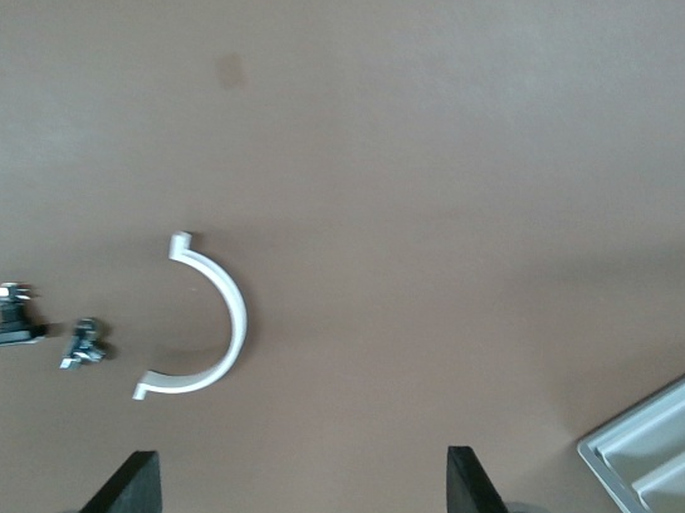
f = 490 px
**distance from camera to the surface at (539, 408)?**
The camera is 55.6 centimeters from the surface at (539, 408).

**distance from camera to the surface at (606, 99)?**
The camera is 48.1 centimeters from the surface at (606, 99).

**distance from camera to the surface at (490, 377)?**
The camera is 54.7 centimeters from the surface at (490, 377).

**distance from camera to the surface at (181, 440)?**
The camera is 56.3 centimeters from the surface at (181, 440).

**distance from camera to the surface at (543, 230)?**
The camera is 51.0 centimeters from the surface at (543, 230).

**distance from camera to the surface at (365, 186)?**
The camera is 49.8 centimeters from the surface at (365, 186).

